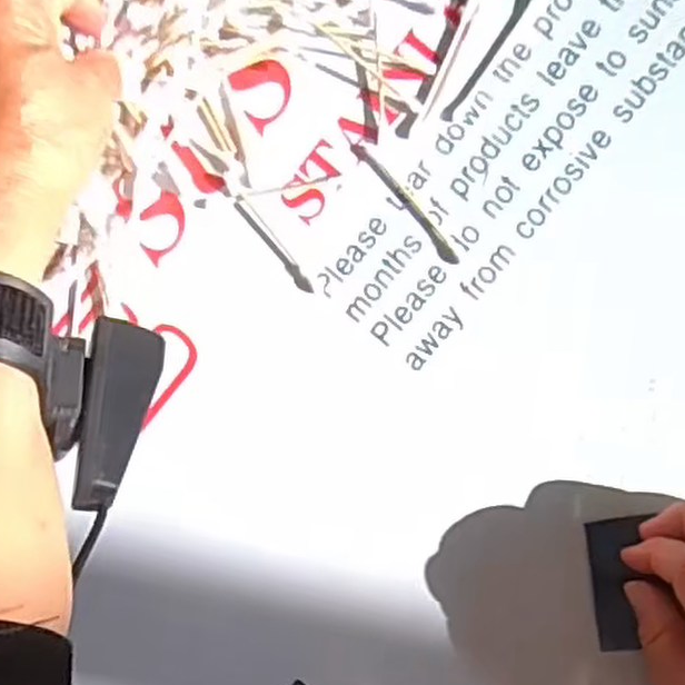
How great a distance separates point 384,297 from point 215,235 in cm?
8.8

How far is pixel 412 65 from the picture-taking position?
41.3 cm

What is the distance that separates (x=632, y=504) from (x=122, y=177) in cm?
28.9

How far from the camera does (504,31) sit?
408mm

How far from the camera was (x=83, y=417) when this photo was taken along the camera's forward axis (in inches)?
11.94

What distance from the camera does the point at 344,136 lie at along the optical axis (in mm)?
414

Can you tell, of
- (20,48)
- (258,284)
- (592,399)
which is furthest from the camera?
(258,284)

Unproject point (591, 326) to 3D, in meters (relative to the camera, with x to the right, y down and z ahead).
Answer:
(0.115, -0.005, 0.375)

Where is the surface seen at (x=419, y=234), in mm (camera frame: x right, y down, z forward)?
(38, -47, 399)

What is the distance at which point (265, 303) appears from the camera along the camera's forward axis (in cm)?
40.4

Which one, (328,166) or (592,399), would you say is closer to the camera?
(592,399)

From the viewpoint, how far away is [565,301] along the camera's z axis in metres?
0.380

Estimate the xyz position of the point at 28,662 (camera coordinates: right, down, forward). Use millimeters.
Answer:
(-91, 93, 230)

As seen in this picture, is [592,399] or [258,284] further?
[258,284]

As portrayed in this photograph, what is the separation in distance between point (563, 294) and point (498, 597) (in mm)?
144

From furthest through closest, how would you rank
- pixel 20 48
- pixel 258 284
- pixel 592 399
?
pixel 258 284 > pixel 592 399 > pixel 20 48

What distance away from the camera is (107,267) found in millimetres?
415

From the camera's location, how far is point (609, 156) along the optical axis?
39.0cm

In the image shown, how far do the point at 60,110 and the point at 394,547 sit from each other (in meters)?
0.226

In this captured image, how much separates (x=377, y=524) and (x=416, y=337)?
0.090 metres

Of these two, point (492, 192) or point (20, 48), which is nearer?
point (20, 48)

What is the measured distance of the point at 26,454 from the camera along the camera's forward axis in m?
0.264

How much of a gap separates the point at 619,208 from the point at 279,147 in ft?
0.538
